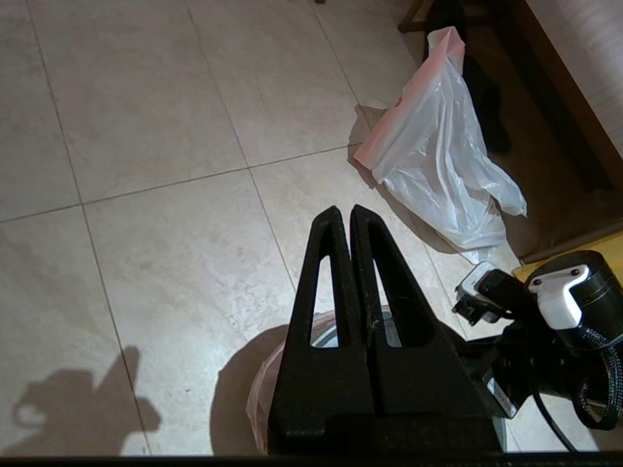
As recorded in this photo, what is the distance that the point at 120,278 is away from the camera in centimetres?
71.0

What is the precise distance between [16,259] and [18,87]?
1.084 ft

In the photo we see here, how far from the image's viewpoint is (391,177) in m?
0.827

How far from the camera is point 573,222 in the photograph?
0.980 meters

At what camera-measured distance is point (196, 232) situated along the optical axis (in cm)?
77.2

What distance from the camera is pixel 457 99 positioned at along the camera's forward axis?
70.5cm

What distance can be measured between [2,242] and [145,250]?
8.63 inches

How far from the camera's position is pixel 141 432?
0.640m

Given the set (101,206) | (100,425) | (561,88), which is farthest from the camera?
(561,88)

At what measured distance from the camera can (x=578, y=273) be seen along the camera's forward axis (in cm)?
28.5

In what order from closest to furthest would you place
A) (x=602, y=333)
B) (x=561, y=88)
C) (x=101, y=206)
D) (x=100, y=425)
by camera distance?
(x=602, y=333)
(x=100, y=425)
(x=101, y=206)
(x=561, y=88)

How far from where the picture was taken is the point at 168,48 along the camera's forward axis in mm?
892

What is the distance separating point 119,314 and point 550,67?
43.34 inches

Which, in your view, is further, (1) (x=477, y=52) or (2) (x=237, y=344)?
(1) (x=477, y=52)

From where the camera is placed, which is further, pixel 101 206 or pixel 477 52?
pixel 477 52

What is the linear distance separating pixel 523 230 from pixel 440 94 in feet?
1.401

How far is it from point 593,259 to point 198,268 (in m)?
0.608

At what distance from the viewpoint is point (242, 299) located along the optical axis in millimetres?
753

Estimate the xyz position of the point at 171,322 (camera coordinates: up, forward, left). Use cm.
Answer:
(-15.0, 70.8, 23.8)

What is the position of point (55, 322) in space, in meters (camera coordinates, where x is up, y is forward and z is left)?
(-0.140, 0.660, 0.406)

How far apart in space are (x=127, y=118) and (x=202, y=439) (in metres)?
0.597

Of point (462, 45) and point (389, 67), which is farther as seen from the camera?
point (389, 67)

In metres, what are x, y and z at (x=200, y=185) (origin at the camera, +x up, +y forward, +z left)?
(0.093, 0.806, 0.213)
